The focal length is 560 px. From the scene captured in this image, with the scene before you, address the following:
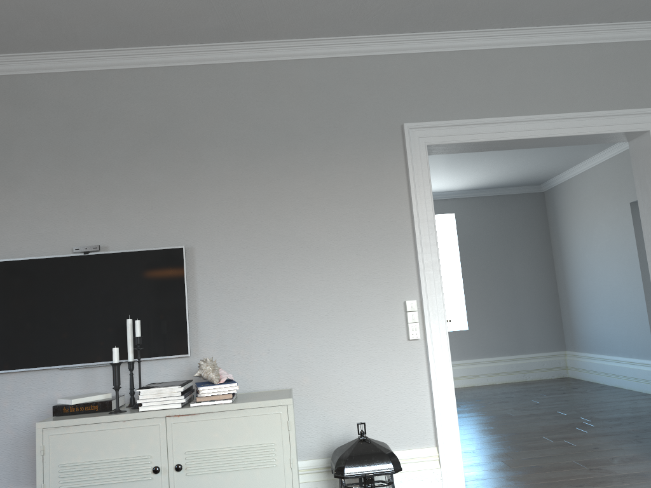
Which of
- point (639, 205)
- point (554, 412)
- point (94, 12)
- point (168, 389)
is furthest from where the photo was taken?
point (554, 412)

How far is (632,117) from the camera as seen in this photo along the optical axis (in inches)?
135

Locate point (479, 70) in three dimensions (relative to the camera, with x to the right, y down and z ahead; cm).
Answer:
(94, -103, 343)

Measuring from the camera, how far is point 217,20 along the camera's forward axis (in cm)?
303

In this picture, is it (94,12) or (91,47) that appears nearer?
(94,12)

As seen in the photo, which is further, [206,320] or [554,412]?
[554,412]

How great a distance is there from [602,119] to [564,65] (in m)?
0.41

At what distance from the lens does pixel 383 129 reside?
3.35m

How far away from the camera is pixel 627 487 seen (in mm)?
3242

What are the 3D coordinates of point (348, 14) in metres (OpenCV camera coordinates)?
(0.12, -1.24, 3.08)

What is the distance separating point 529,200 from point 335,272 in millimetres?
5836

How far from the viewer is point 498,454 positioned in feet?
13.7

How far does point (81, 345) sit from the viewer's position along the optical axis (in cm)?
304

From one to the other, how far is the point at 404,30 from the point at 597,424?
373 centimetres

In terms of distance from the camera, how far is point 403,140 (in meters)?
3.35

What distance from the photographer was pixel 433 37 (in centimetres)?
339

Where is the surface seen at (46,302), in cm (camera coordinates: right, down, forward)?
(-152, 34, 306)

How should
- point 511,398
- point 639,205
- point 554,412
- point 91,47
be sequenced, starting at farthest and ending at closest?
point 511,398, point 554,412, point 639,205, point 91,47

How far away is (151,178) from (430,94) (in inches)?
67.6

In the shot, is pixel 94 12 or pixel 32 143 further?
pixel 32 143

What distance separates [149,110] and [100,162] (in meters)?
0.41

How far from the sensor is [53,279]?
3.08 meters

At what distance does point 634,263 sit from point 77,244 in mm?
5704
